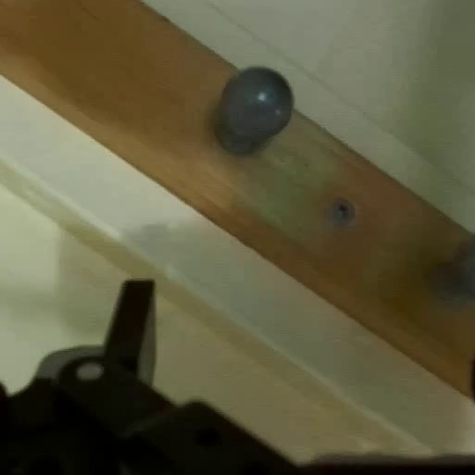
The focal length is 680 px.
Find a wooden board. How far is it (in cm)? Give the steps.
Position in the image: (78, 43)
Edge pixels: (107, 147), (186, 33)
Size in the image = √((186 − 107)² + (147 − 33)²) = 139 px
True size ≈ 4.4 cm
Depth = focal length × true size ÷ size in the image = 680 × 4.4 ÷ 139 = 21.5 cm
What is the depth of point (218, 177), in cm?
20.4
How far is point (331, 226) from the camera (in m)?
0.206
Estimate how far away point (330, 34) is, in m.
0.277
